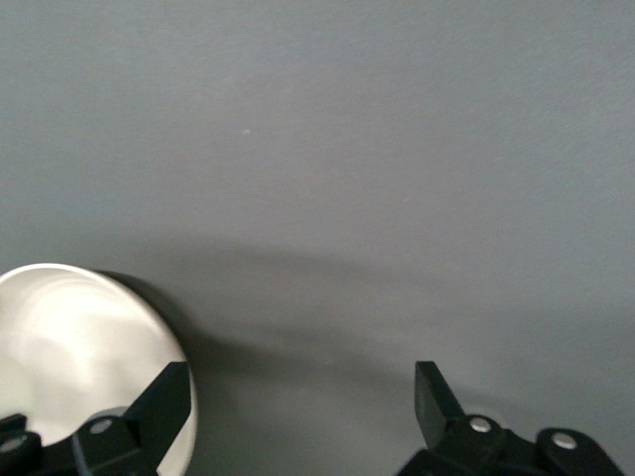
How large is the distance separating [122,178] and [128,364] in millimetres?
140

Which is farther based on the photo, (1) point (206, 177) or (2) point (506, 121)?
(1) point (206, 177)

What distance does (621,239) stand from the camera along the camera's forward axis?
0.674 feet

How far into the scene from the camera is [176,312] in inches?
10.91

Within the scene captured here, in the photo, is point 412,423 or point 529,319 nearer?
point 529,319

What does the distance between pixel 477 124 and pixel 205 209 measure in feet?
0.578

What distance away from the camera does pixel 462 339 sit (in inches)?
9.20

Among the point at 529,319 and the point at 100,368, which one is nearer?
the point at 529,319

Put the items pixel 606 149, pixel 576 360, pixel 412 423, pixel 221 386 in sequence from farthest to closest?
1. pixel 221 386
2. pixel 412 423
3. pixel 576 360
4. pixel 606 149

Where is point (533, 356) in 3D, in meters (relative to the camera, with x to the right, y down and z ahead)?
(0.127, 0.069, 0.226)

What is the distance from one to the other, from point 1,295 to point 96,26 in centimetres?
20.5

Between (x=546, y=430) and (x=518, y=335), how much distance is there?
5.34 inches

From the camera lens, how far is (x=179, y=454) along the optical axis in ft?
0.894

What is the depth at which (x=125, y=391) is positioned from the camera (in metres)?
0.294

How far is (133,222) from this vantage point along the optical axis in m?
0.273

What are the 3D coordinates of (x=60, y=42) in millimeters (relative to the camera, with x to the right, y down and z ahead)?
(-179, -136, 262)

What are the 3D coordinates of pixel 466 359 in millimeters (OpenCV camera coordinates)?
(90, 74, 235)

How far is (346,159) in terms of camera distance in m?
0.232

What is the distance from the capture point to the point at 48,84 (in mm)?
270

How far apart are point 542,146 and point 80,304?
0.328 metres

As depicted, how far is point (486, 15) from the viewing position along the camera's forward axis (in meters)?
0.202

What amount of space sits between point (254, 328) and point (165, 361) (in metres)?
0.075

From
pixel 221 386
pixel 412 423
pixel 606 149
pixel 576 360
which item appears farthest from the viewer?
pixel 221 386
